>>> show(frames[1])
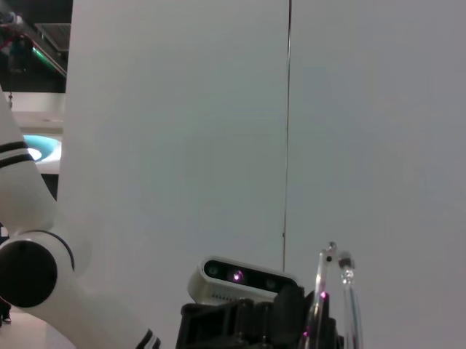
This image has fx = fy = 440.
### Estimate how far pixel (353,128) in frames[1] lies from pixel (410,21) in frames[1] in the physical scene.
roughly 19.9 cm

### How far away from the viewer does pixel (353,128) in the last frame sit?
It's 73.3 cm away.

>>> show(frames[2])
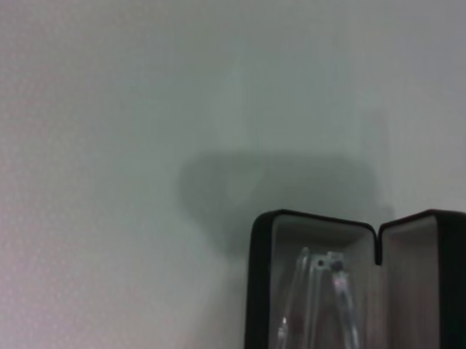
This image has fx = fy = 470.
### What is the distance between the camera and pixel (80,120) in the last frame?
Somewhere near 20.4 cm.

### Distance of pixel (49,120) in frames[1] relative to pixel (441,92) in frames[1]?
They're about 495.3 cm apart.

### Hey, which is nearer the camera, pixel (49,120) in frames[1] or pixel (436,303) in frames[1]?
Going with pixel (436,303) in frames[1].

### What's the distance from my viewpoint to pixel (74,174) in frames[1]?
78.8 cm.

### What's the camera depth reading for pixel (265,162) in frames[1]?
It's roughly 74.7 cm from the lens.

